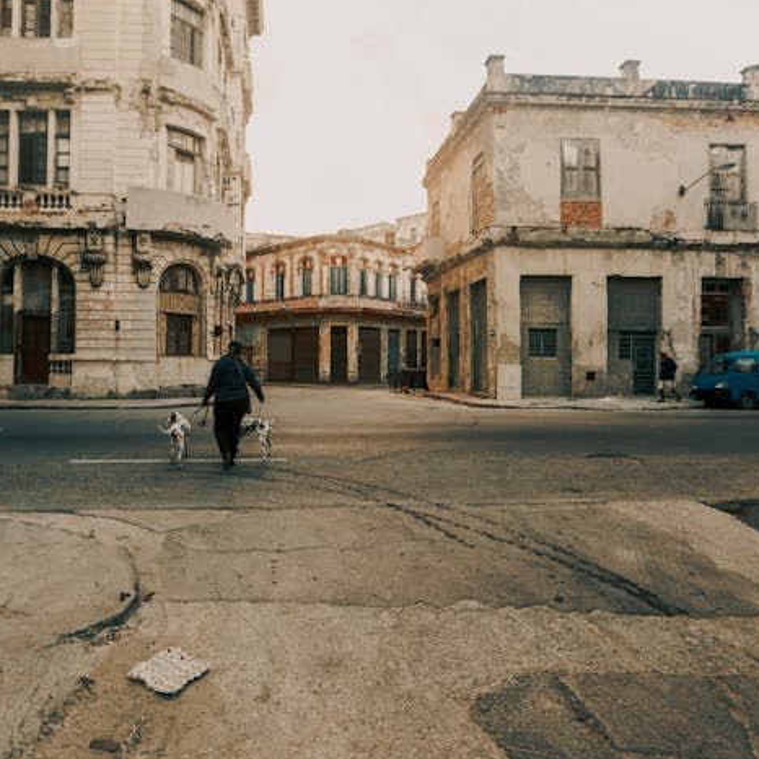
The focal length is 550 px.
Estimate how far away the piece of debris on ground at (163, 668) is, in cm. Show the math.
Endpoints: (127, 676), (209, 666)
True size ≈ 37.7 cm
Size in the image = sqrt((209 - 127)^2 + (676 - 666)^2) = 83 px
Distance from the camera = focal length * true size / size in the image = 550 * 37.7 / 83 = 249.8 cm
